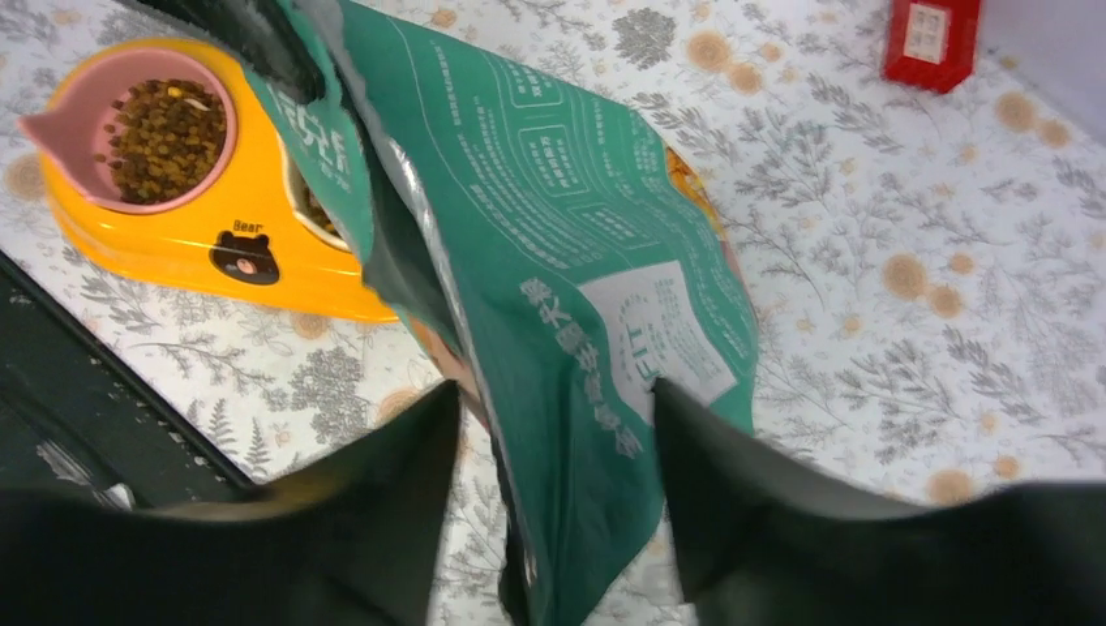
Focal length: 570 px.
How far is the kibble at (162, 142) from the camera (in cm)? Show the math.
Physical span ≈ 9.5 cm
Edges: (105, 124), (217, 160)
Span in the image = √((217 − 105)² + (160 − 124)²) = 118 px
Distance = focal length × physical span ÷ span in the image = 570 × 9.5 ÷ 118 = 45.9 cm
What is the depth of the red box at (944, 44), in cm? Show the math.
Physical span ≈ 7.3 cm
Edges: (889, 37), (975, 48)
Span in the image = √((975 − 889)² + (48 − 37)²) = 87 px
Distance = focal length × physical span ÷ span in the image = 570 × 7.3 ÷ 87 = 47.8 cm
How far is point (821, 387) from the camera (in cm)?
46.2
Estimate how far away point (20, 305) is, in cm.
43.1
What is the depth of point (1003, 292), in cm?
48.6
